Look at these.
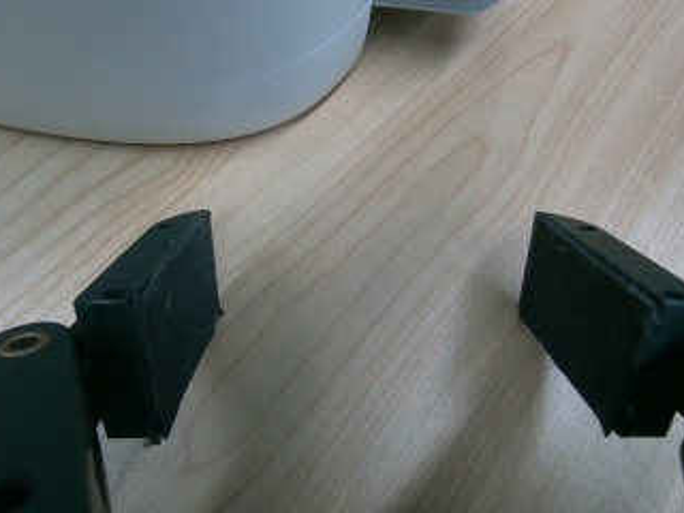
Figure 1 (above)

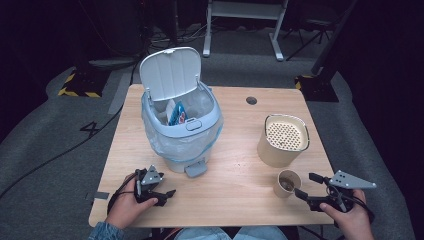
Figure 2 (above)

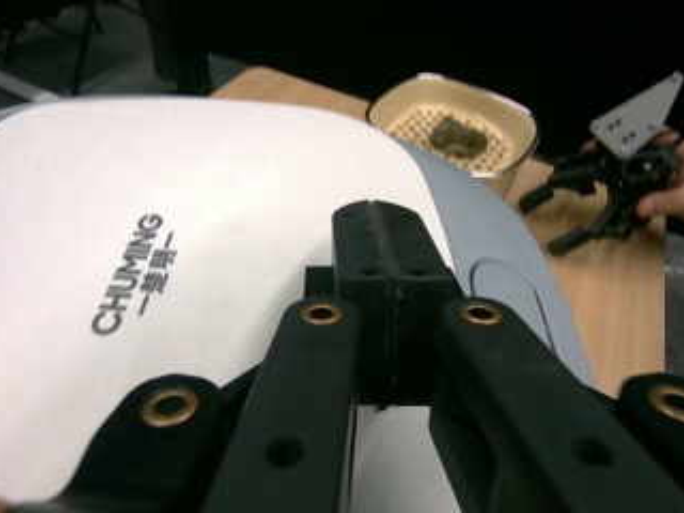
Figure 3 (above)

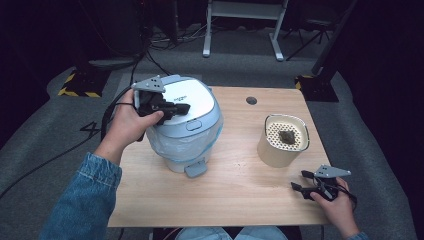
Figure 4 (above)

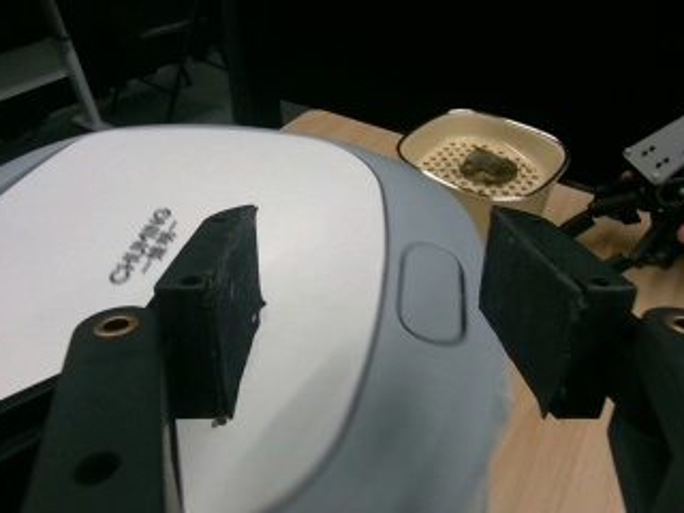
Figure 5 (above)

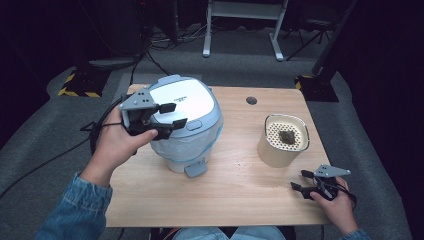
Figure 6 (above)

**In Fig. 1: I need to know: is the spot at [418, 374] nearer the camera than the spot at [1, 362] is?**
no

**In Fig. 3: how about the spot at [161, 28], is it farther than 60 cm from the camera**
yes

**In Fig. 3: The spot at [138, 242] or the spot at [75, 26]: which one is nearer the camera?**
the spot at [138, 242]

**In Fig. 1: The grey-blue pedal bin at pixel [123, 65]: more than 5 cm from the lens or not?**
yes

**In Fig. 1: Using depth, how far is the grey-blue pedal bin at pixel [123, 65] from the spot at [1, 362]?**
~6.8 cm

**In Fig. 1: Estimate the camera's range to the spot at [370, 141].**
~12.5 cm

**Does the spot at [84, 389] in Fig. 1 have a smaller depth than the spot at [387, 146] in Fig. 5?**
yes

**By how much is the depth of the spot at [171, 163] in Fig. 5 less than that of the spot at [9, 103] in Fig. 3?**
150.8 cm

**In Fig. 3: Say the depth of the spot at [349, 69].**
~132.5 cm

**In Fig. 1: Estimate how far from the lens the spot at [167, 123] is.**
~11.3 cm

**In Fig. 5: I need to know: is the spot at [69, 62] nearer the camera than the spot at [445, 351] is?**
no

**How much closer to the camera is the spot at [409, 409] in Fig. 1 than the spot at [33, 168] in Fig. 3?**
3.3 cm

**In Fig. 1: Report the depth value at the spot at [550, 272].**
~8.2 cm

